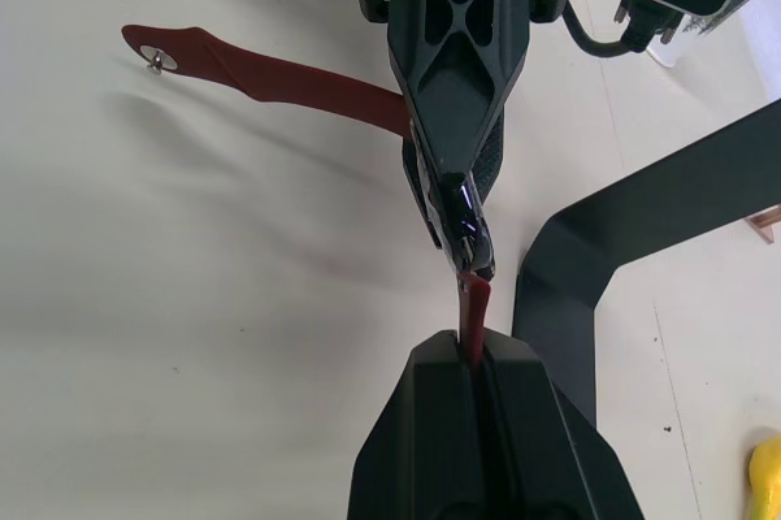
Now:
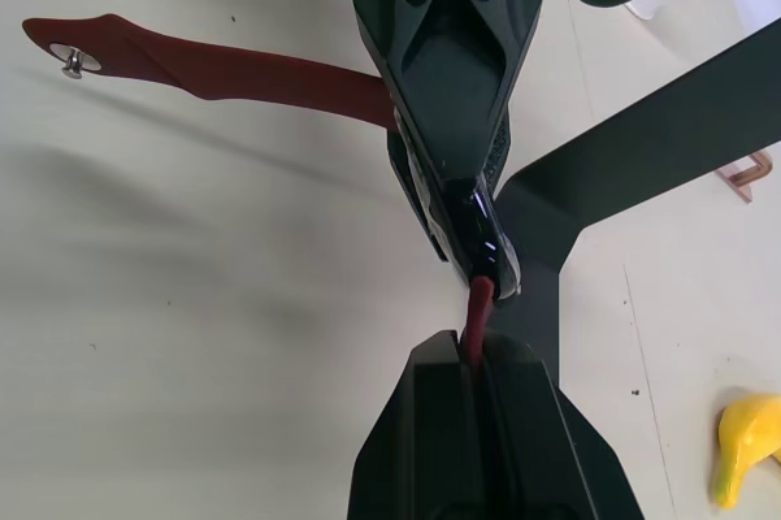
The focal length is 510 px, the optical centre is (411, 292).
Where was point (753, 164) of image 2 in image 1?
[775, 207]
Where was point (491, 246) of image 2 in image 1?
moved
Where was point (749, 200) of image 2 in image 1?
[771, 241]
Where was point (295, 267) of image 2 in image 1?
[355, 298]
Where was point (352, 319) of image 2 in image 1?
[406, 348]
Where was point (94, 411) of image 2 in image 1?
[179, 428]
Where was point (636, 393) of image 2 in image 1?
[668, 430]
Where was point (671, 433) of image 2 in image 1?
[702, 471]
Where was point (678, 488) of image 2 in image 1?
out of view
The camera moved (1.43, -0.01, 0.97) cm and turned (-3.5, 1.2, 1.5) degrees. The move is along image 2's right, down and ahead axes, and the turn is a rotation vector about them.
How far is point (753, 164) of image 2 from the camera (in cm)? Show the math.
Same point in image 1: (775, 207)
Lens distortion: small
Corrected for the turn = (775, 207) rotated by (3.5, -1.2, -1.5) degrees = (761, 167)
Parallax in x = 761 − 753 = 8 px, too small to triangulate
Depth by eye ≈ 43.5 cm
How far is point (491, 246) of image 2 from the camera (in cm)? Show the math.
Same point in image 1: it moved, so can't triangulate
Depth by eye ≈ 8.9 cm
